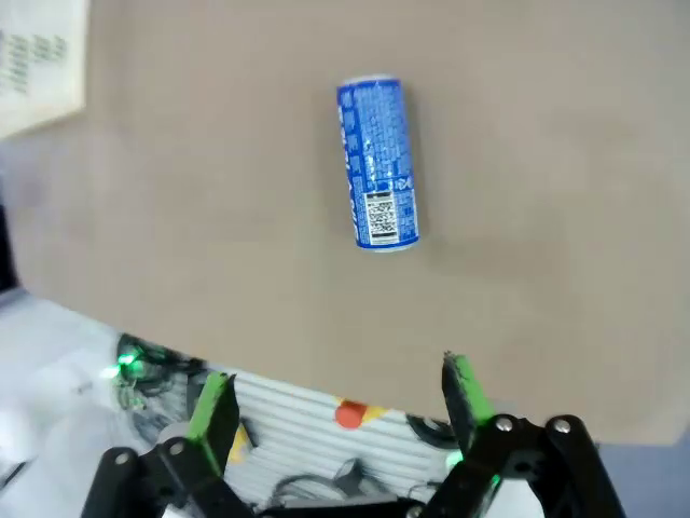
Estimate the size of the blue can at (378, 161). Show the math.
True span ≈ 13.5 cm
Edge pixels: (367, 77), (390, 250)
Span in pixels = √((390 − 367)² + (250 − 77)²) = 175 px
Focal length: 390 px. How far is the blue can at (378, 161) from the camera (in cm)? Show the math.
Distance = focal length × true span / span in pixels = 390 × 13.5 / 175 = 30.1 cm
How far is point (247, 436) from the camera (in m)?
0.688
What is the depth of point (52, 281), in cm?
59.1
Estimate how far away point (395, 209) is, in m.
0.291
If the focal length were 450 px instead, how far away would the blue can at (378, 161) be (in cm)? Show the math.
Distance = focal length × true span / span in pixels = 450 × 13.5 / 175 = 34.7 cm
